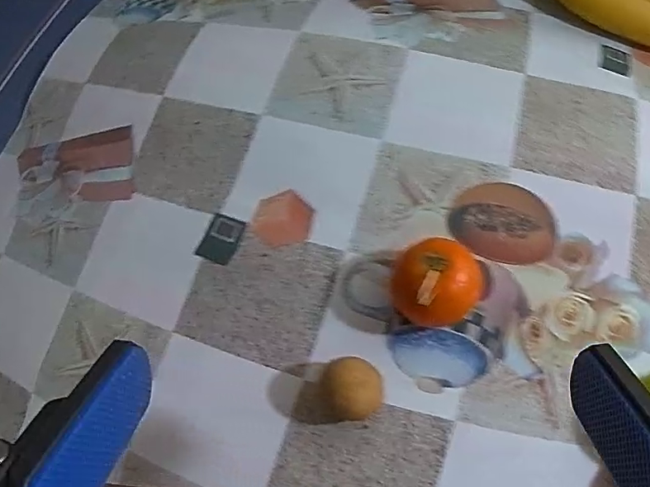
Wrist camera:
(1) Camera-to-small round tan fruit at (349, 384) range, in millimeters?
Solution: Somewhere near 184 mm.
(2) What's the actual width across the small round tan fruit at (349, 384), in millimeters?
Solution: Looks like 24 mm.
